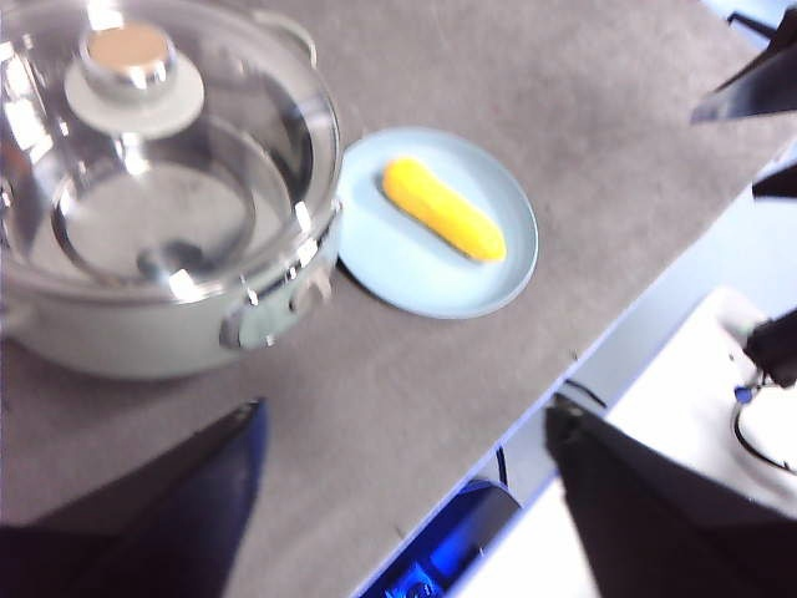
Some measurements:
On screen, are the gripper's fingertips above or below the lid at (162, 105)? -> below
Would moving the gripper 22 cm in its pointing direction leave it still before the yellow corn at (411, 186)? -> yes
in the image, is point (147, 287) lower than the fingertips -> no
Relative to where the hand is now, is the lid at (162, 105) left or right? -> left
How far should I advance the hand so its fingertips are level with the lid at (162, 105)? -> 8.4 in
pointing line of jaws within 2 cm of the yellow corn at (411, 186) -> yes
